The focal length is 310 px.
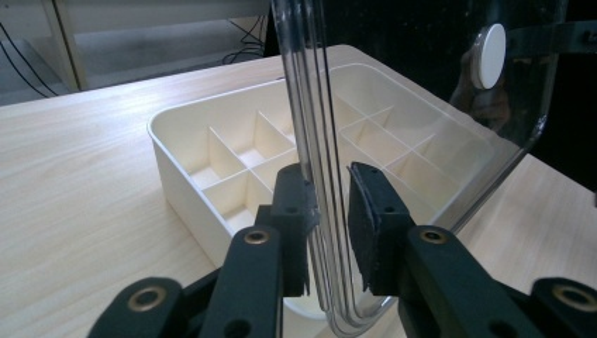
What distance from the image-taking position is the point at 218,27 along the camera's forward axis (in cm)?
211.1

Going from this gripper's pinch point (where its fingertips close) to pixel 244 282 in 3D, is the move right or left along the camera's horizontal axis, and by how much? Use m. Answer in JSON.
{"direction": "left", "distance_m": 0.020}

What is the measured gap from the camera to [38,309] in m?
0.20

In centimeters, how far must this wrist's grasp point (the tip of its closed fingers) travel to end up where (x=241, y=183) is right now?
15.6

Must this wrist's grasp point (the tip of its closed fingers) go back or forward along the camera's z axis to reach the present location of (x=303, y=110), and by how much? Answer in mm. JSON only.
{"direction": "back", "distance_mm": 29}

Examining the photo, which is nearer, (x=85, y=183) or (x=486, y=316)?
(x=486, y=316)

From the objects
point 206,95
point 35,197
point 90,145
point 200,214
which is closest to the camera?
point 200,214

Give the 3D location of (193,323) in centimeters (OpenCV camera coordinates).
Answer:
(-2.2, 3.2, 6.3)

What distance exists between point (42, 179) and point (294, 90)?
28.2 centimetres

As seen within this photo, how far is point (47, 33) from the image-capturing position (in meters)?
1.12

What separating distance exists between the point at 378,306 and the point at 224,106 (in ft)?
0.70

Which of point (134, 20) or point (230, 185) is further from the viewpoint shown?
point (134, 20)

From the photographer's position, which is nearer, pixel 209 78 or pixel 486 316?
pixel 486 316

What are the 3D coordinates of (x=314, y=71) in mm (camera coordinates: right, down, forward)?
(4, -26, 81)

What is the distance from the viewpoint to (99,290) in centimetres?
21.0

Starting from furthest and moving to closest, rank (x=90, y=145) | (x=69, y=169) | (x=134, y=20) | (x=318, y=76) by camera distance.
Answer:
(x=134, y=20) → (x=90, y=145) → (x=69, y=169) → (x=318, y=76)

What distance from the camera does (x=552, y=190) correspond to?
432mm

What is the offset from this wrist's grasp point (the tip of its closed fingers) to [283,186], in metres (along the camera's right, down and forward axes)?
(-0.014, -0.002, -0.020)

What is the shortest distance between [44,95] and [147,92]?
4.041 ft

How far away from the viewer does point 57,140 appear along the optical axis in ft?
0.95

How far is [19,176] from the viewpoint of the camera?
0.26 metres

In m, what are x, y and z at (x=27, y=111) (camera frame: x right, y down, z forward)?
(-0.275, -0.058, 0.307)

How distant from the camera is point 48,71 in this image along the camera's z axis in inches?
52.76

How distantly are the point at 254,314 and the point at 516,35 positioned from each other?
29.5 cm

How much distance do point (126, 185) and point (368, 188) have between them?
254 mm

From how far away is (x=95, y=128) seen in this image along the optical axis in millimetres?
312

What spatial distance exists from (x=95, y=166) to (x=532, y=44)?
39.7cm
